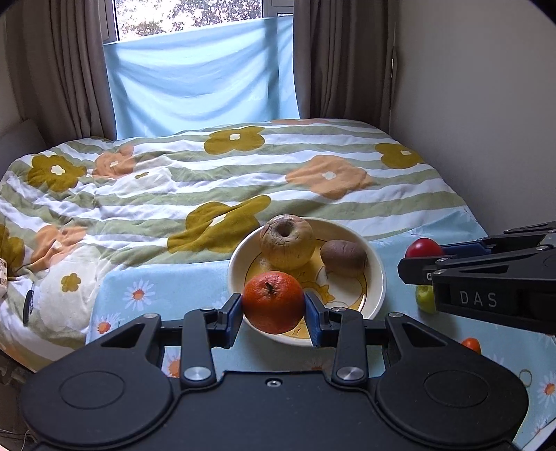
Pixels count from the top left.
For the large orange, the width is 3.3 centimeters.
The large orange @ <273, 299> and the flowered quilt @ <86, 209> sit about 99.8 centimeters from each other.
In this photo, of the bowl and the large orange, the one closer to the camera is the large orange.
